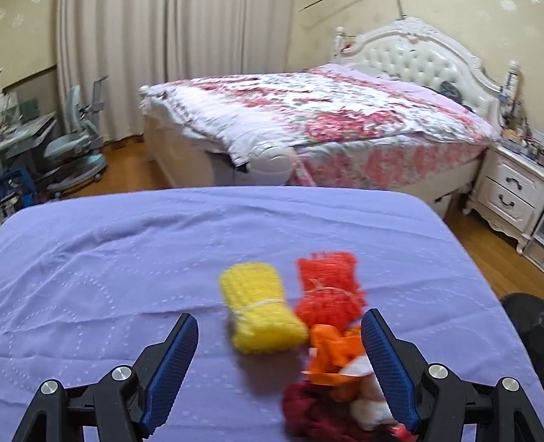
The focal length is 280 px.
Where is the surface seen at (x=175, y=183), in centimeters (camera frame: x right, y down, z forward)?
(-54.5, -22.2, 149.2)

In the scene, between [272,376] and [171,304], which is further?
[171,304]

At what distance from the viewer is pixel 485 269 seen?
112.9cm

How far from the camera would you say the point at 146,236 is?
300mm

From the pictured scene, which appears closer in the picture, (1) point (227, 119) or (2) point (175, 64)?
(1) point (227, 119)

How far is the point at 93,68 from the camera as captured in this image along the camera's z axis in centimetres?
182.6

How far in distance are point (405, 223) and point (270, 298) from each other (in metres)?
0.241

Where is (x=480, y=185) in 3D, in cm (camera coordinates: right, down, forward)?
(134.2, -26.8, 140.2)

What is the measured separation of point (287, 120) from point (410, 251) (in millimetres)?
475

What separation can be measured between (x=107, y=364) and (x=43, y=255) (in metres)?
0.195

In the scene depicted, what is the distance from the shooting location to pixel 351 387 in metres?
0.147

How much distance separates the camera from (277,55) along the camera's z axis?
2.764 metres

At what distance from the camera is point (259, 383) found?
0.552 ft

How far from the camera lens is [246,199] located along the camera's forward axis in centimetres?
36.4

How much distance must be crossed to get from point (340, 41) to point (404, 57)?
825 millimetres

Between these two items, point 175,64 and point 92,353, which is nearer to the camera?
point 92,353

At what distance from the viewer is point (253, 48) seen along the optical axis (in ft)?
8.452
